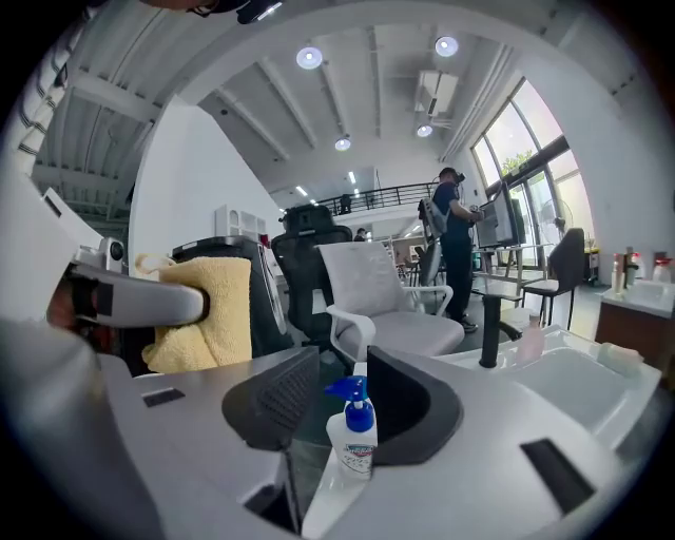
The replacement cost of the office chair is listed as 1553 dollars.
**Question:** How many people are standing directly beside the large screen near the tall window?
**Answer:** One person is standing beside the screen.

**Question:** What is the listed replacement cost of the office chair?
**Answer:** 1553 dollars

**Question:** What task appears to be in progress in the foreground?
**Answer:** A gripper appears to be handling a white pump bottle, possibly for a cleaning task with the yellow cloth nearby.

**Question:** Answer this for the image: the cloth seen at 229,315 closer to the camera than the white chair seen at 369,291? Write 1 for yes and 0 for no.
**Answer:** 1

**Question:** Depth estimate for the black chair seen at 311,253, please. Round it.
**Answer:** 93 cm

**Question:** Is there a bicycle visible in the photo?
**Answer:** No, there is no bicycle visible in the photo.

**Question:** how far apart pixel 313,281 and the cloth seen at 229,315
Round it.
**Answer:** 88 cm

